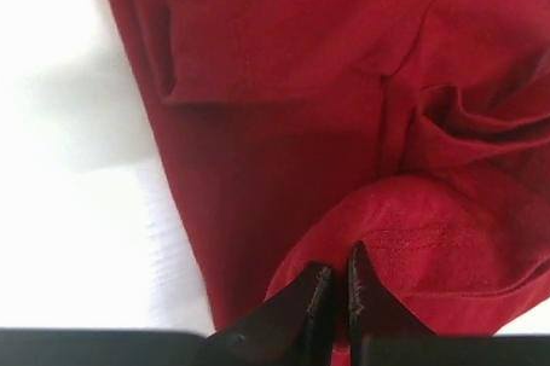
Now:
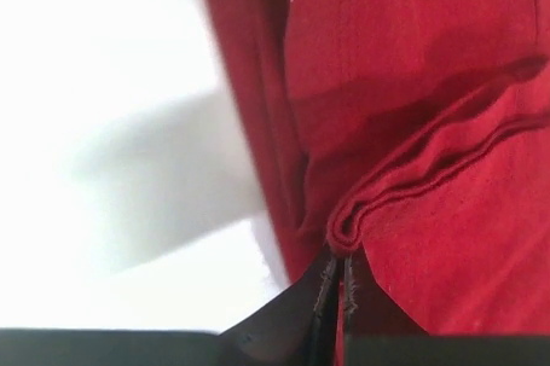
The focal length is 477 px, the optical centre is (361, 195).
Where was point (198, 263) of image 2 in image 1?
[45, 119]
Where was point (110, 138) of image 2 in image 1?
out of view
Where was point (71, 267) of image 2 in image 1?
out of view
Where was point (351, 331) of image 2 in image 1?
on the gripper
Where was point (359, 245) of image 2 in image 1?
on the gripper
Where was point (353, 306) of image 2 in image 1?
on the gripper
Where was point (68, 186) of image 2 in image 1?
out of view
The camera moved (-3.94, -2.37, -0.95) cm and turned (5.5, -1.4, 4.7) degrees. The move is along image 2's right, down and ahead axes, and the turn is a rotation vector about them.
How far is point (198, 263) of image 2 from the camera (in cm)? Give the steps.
Match in image 1: (45, 119)
Lens distortion: small
Corrected for the turn = (45, 119) rotated by (-5.5, 1.4, -4.7) degrees = (61, 191)
Shift in x = 61 - 198 = -137 px
Pixels from centre = 61 - 361 = -300 px
Depth = (focal length * move right - pixels from centre * move ahead) / shift = (477 * (-3.94) - (-300) * (-0.95)) / (-137) = (-1879.38 - 285) / (-137) = -2164.38 / (-137) = 15.8 cm
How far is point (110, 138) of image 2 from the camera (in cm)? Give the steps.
Match in image 1: out of view, so can't triangulate
Estimated depth ~ 13.0 cm
